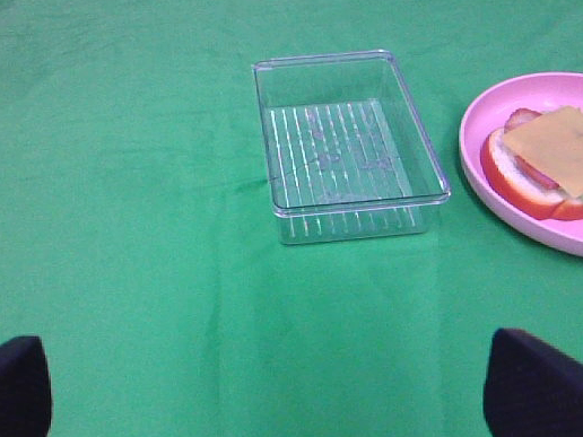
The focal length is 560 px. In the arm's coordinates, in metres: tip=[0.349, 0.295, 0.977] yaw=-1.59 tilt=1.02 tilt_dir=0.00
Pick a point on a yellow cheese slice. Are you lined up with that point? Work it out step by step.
Yellow cheese slice: pixel (568, 147)
Where the gripper would land if it went straight down: below the image
Error right in the image: about 0.249 m
Error up in the image: about 0.289 m
Image right, in the arm's axes = (cos(yaw), sin(yaw)) = (cos(-1.59), sin(-1.59)) = (-0.019, -1.000)
Image up, in the arm's axes = (-sin(yaw), cos(yaw)) = (1.000, -0.019)
Move = error right * image right + error up * image up = 0.249 * (-0.019, -1.000) + 0.289 * (1.000, -0.019) = (0.284, -0.254) m
Target = tip + move = (0.349, 0.295) + (0.284, -0.254) = (0.633, 0.041) m
Length of the move = sqrt(0.284^2 + (-0.254)^2) = 0.381 m
Lined up (within 0.02 m)? 0.381 >= 0.02, so no
